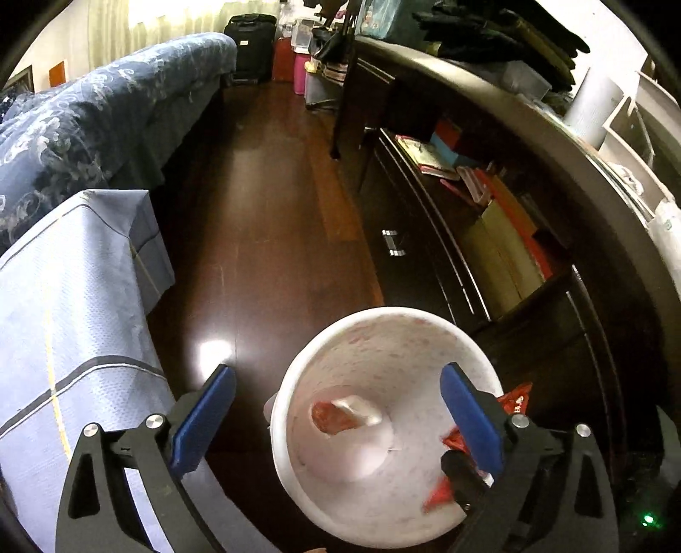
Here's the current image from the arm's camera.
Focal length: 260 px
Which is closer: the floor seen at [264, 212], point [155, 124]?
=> I'd say point [155, 124].
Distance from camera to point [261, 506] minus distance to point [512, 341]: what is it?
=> Roughly 16.8 cm.
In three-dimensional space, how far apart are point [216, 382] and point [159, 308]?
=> roughly 72.9 cm
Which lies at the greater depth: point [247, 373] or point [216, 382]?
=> Point [247, 373].
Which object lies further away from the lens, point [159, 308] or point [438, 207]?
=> Point [159, 308] is the more distant one.
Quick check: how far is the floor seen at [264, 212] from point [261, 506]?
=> Estimated: 93.6 cm.
